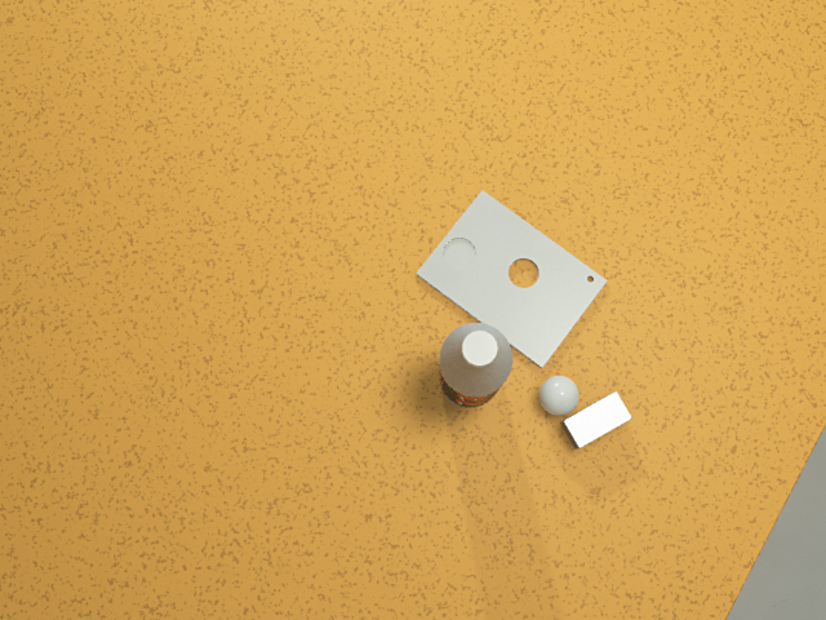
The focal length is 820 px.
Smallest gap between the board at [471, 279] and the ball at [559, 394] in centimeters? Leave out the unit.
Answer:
1.7
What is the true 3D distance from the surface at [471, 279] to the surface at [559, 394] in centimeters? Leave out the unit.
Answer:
16.5
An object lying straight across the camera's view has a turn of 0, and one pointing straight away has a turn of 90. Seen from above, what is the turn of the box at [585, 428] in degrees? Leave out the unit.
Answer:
29
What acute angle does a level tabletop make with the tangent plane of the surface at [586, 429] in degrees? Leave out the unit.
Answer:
0
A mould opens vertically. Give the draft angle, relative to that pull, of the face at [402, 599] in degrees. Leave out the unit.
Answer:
90
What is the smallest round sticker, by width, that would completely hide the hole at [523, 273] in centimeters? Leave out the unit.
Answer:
3.5
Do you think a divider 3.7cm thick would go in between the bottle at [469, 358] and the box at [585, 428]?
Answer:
Yes.
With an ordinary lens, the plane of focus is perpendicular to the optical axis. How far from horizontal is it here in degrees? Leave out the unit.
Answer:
11
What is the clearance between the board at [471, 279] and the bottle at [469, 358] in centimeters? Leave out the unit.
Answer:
2.2
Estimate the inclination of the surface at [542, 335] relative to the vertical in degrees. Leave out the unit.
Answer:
90
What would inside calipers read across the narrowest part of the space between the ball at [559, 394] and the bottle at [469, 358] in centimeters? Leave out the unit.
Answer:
4.3
